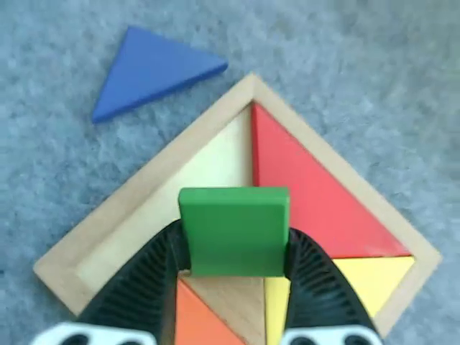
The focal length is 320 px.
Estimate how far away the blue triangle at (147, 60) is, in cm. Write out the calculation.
Actual size: about 3.3 cm
Edge pixels: (133, 26), (162, 96)
Size in the image = sqrt((162 - 133)^2 + (96 - 26)^2) = 76 px
Distance = focal length * actual size / size in the image = 320 * 3.3 / 76 = 13.9 cm
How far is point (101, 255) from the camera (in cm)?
13.0
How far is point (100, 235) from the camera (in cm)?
12.5
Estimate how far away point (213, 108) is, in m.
0.144
